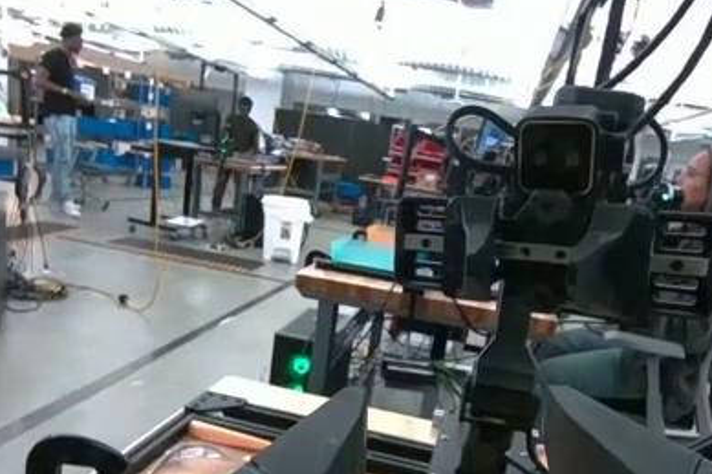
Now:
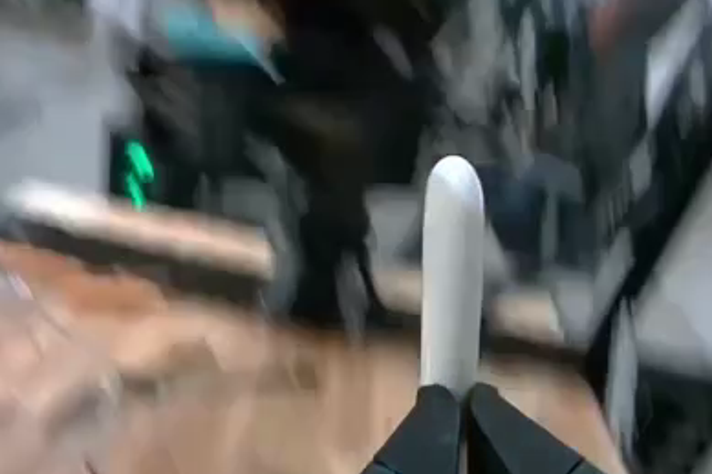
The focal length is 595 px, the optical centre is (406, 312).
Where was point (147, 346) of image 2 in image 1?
out of view
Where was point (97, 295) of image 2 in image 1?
hidden
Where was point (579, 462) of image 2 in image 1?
on the gripper
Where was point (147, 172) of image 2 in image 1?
[307, 372]
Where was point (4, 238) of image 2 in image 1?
[206, 414]
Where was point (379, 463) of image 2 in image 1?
on the gripper
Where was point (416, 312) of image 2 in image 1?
out of view
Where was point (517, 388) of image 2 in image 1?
out of view
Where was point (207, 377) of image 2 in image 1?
out of view
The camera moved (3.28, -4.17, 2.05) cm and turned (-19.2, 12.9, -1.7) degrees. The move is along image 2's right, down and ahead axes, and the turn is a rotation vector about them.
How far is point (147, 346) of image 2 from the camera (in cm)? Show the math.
Same point in image 1: out of view, so can't triangulate
Depth ≈ 60.4 cm
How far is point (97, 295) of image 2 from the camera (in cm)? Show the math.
Same point in image 1: hidden, so can't triangulate
Depth ≈ 64.5 cm
